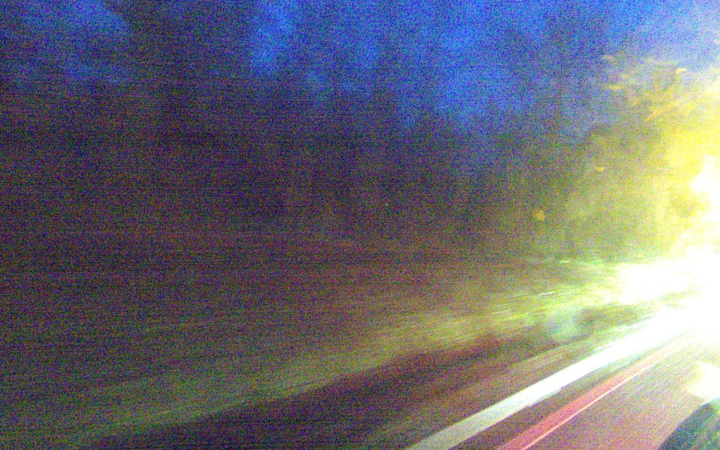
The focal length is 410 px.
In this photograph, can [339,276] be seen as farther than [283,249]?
No

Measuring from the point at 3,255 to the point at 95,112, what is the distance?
7.52ft

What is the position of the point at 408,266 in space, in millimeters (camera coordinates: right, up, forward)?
(799, -658, 6826)

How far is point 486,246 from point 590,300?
4.57m

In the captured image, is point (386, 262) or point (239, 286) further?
point (386, 262)

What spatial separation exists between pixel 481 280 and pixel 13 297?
6313 millimetres

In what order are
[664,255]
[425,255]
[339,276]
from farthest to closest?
[664,255] → [425,255] → [339,276]

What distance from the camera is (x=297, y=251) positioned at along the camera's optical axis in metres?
6.69

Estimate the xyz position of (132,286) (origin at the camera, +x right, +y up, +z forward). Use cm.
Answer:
(-223, -58, 404)

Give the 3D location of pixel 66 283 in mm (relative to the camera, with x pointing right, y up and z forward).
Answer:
(-2711, -522, 3789)

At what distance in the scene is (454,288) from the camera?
6.44 metres

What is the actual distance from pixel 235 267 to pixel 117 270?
1.28 metres

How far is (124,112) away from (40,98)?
93 cm

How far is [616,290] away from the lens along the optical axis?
8.98m

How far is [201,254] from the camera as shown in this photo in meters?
5.48

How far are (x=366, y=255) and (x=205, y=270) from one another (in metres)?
3.32

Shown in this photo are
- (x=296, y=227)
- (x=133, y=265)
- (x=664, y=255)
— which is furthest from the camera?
(x=664, y=255)

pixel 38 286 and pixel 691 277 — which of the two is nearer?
pixel 38 286

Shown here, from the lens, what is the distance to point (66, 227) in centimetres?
520

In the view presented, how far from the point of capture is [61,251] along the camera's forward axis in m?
4.44

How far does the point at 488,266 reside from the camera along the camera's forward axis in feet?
27.0

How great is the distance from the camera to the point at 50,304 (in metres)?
3.53

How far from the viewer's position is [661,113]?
16859 mm
